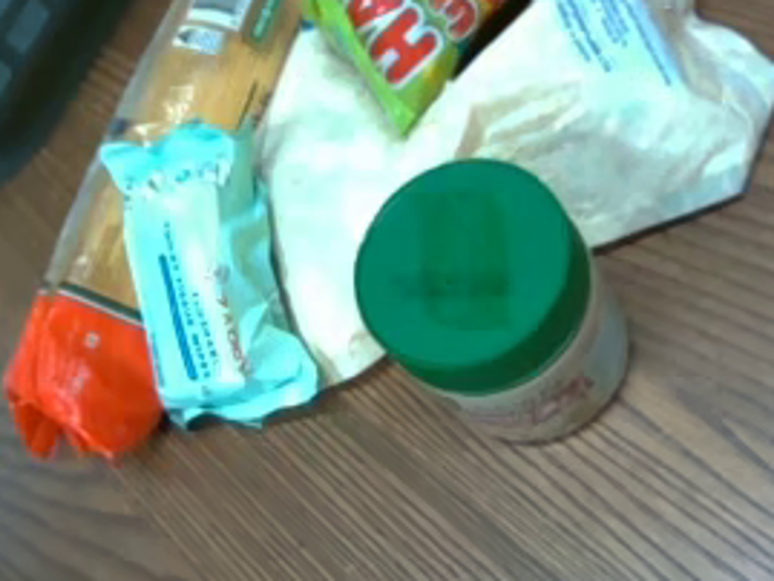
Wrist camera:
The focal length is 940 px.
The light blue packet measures 0.05m across.
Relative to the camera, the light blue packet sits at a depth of 0.35m.
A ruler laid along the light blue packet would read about 0.12m.
